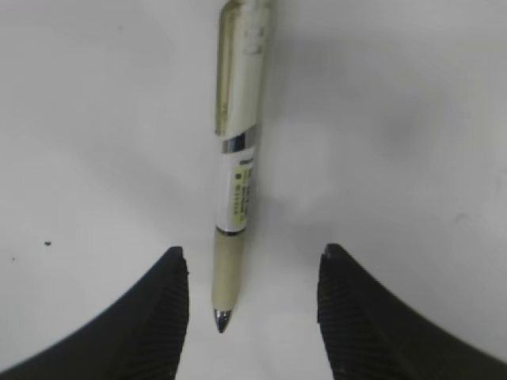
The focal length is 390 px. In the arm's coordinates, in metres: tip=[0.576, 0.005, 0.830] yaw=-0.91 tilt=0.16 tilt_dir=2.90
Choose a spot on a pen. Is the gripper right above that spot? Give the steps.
Pen: at (245, 19)
Where the gripper would land: (260, 197)
Offset right in the image ≈ -0.006 m
Offset up in the image ≈ 0.064 m
Image right, in the arm's axes = (cos(yaw), sin(yaw)) = (cos(-0.91), sin(-0.91)) = (0.614, -0.790)
Image up, in the arm's axes = (-sin(yaw), cos(yaw)) = (0.790, 0.614)
Move = offset right × image right + offset up × image up = -0.006 × (0.614, -0.790) + 0.064 × (0.790, 0.614) = (0.047, 0.044) m
Goal = tip + move = (0.576, 0.005) + (0.047, 0.044) = (0.623, 0.049) m
Distance to move = √(0.047² + 0.044²) = 0.064 m
Lined up (within 0.02 m)? 0.064 ≥ 0.02, so no
